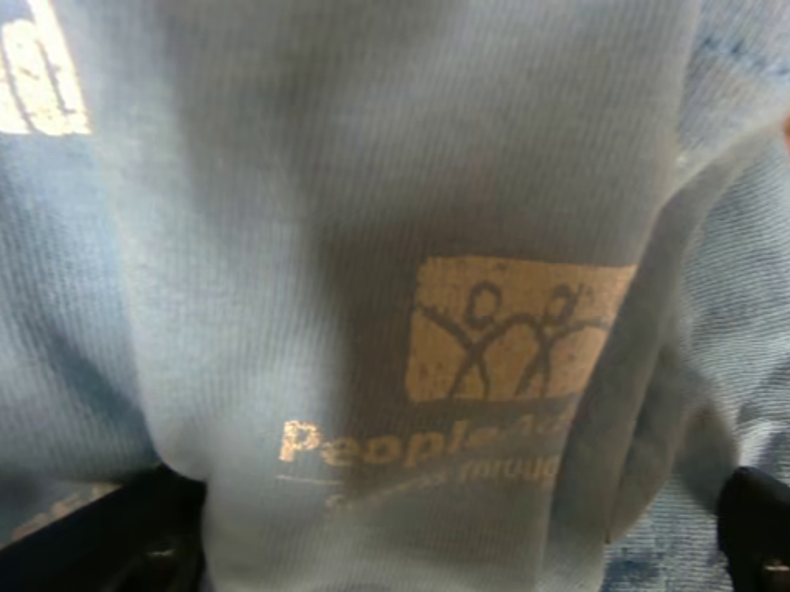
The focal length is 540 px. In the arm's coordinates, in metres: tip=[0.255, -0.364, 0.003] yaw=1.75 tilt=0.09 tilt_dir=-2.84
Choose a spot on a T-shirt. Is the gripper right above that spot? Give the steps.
T-shirt: at (382, 254)
Going straight down, the gripper lands at: (465, 486)
Error right in the image ≈ -0.010 m
Error up in the image ≈ 0.047 m
Image right, in the arm's axes = (cos(yaw), sin(yaw)) = (cos(1.75), sin(1.75)) = (-0.178, 0.984)
Image up, in the arm's axes = (-sin(yaw), cos(yaw)) = (-0.984, -0.178)
Move = error right * image right + error up * image up = -0.010 * (-0.178, 0.984) + 0.047 * (-0.984, -0.178) = (-0.044, -0.018) m
Goal = tip + move = (0.255, -0.364) + (-0.044, -0.018) = (0.211, -0.382) m
Distance to move = sqrt((-0.044)^2 + (-0.018)^2) = 0.048 m
Lined up (within 0.02 m)? 0.048 >= 0.02, so no
